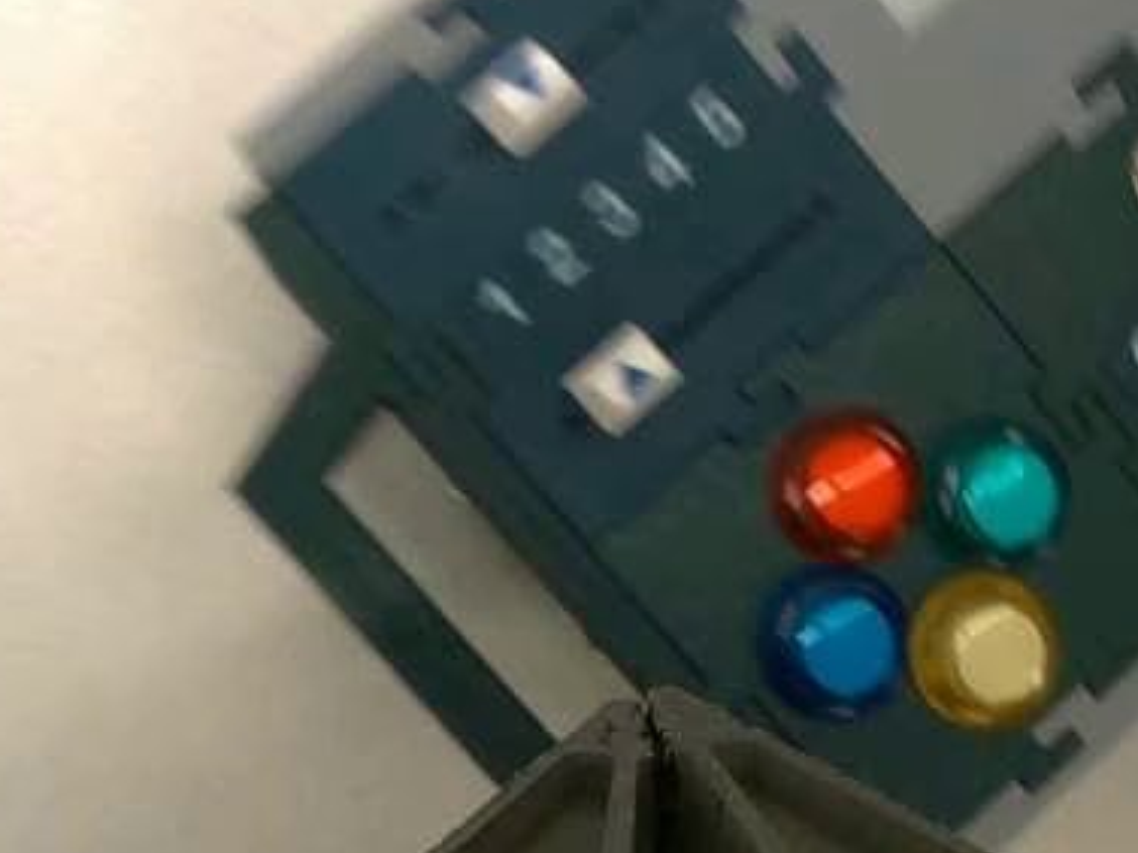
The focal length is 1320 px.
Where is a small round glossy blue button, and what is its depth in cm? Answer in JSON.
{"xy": [824, 642], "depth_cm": 27.1}
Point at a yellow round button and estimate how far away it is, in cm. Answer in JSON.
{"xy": [985, 642], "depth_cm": 27.7}
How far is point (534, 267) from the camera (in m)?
0.271
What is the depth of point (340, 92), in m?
0.266
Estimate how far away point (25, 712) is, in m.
0.336
